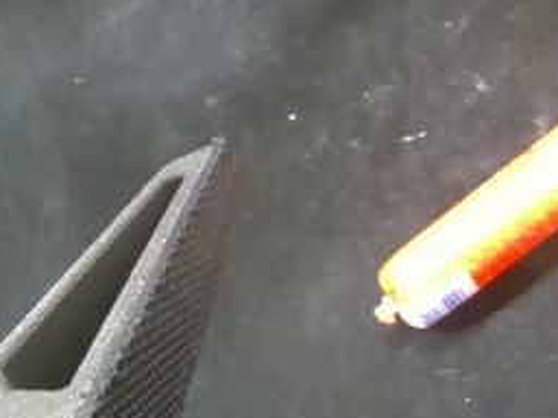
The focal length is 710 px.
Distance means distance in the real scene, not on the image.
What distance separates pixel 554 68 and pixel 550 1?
0.117ft

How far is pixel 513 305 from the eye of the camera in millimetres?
244

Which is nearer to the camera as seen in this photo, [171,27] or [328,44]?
[328,44]

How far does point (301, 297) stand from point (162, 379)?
0.603ft

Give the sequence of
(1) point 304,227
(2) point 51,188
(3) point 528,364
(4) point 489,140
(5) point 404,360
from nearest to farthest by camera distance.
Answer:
1. (3) point 528,364
2. (5) point 404,360
3. (4) point 489,140
4. (1) point 304,227
5. (2) point 51,188

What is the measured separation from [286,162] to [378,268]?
0.231ft

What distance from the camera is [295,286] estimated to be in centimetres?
29.1

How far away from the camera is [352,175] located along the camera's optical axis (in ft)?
0.986

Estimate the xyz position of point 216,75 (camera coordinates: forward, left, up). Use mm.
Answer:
(362, 28, 66)

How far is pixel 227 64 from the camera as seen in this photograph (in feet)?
1.186

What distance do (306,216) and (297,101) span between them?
60 mm

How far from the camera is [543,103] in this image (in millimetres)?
271

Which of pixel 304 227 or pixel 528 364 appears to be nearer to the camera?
pixel 528 364

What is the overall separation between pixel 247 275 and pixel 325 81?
95 millimetres

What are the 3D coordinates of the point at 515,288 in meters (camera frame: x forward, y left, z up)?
(0.247, -0.085, -0.029)

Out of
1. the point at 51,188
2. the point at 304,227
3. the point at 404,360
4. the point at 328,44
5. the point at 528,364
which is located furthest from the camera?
the point at 51,188

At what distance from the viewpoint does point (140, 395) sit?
3.92 inches

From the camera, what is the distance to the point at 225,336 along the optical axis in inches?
11.72

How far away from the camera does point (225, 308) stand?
0.303 m

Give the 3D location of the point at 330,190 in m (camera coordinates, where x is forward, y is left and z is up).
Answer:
(0.303, -0.023, 0.008)

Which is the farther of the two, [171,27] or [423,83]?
[171,27]

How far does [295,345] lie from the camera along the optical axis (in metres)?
0.281

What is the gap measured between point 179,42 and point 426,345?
0.213m
